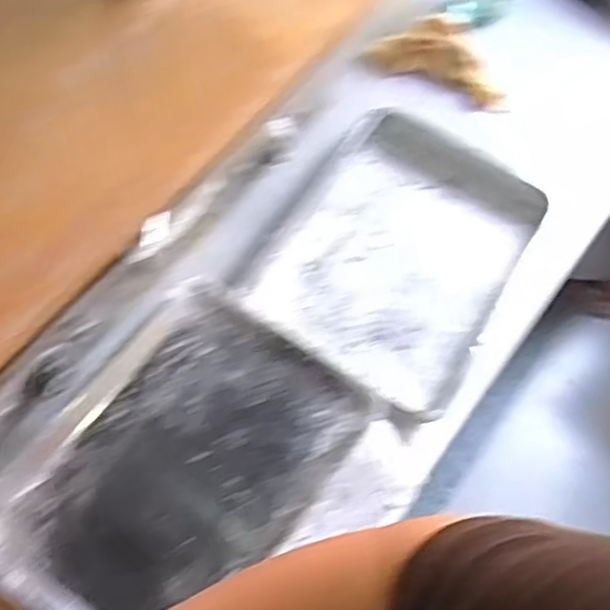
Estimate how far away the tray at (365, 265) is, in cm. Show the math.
Opposite edges: (464, 144), (324, 367)
Physical span ~ 32.7 cm
Span in the image = sqrt((464 - 324)**2 + (367 - 144)**2) = 263 px
Focal length ~ 680 px
Distance = focal length * physical span / span in the image = 680 * 32.7 / 263 = 84.5 cm
